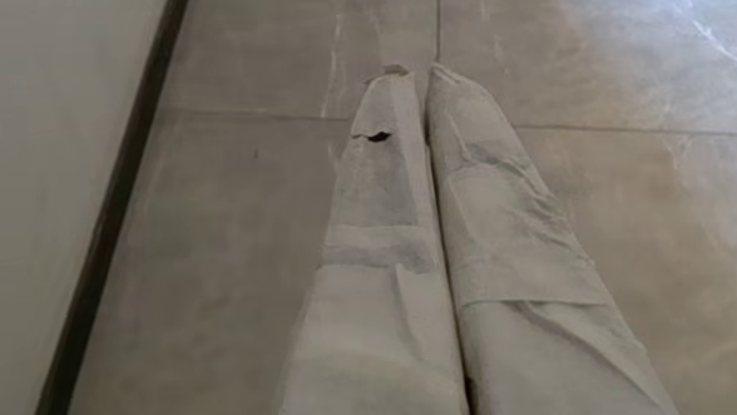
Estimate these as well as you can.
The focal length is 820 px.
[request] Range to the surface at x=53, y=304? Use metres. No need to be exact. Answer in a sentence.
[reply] Relative to the camera, the surface at x=53, y=304 sits at a depth of 0.79 metres.
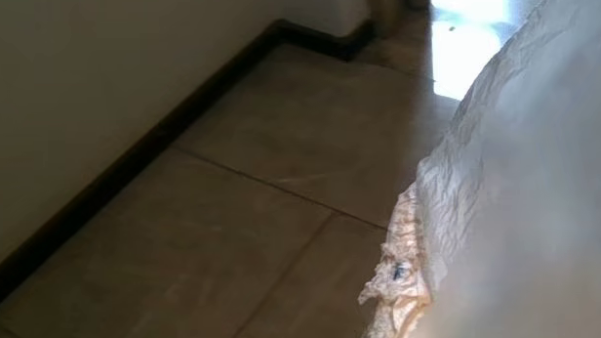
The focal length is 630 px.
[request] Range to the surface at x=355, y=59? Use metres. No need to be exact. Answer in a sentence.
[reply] Relative to the camera, the surface at x=355, y=59 sits at a depth of 1.33 metres.
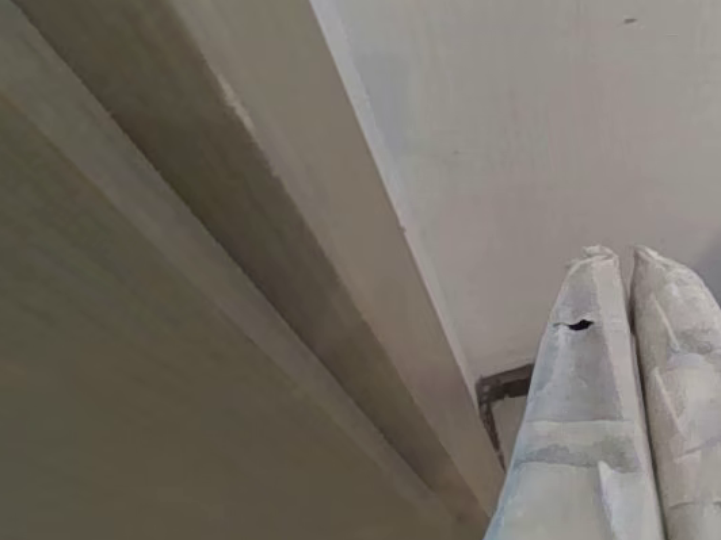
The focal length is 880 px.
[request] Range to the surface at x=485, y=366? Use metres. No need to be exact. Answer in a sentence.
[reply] Relative to the camera, the surface at x=485, y=366 sits at a depth of 0.69 metres.
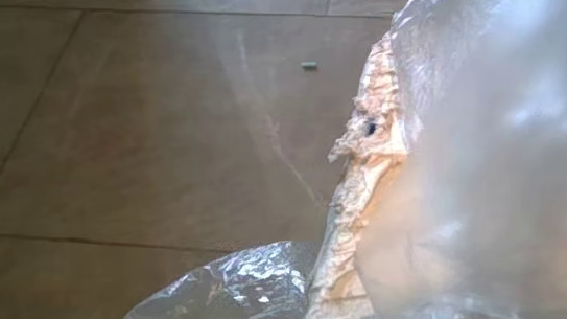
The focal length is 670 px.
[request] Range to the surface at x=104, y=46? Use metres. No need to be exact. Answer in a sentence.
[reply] Relative to the camera, the surface at x=104, y=46 sits at a depth of 1.11 metres.
